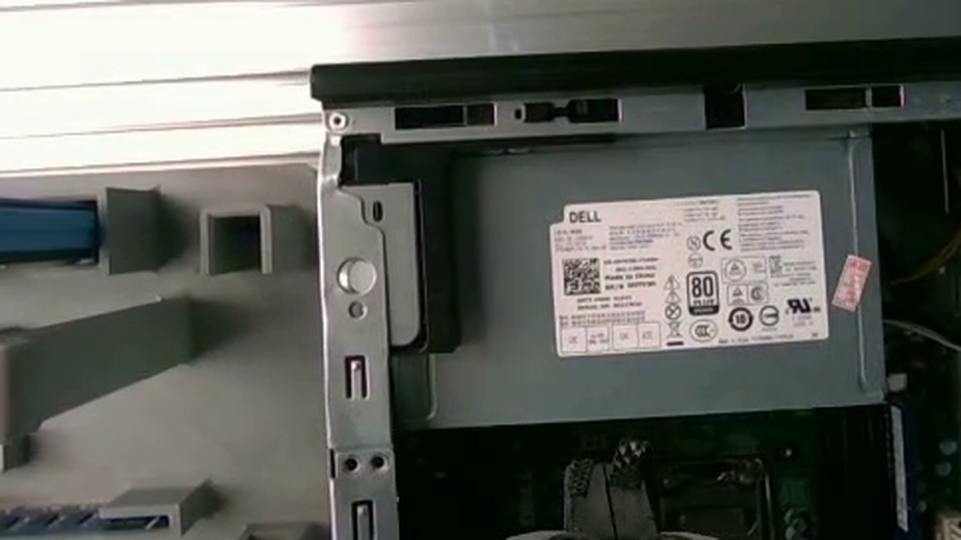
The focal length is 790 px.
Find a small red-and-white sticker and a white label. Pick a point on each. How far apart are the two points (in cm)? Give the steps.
Small red-and-white sticker: at (850, 286), depth ≈ 22.1 cm
White label: at (713, 269), depth ≈ 22.0 cm
Offset across the image ≈ 3.9 cm
Depth offset = 22.1 - 22.0 = 0.1 cm
Distance = √(offset across the image² + depth offset²) = √(3.9² + 0.1²) = 3.9 cm
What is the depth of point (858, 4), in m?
0.38
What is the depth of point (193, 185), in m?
0.37
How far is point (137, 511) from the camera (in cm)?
33.9
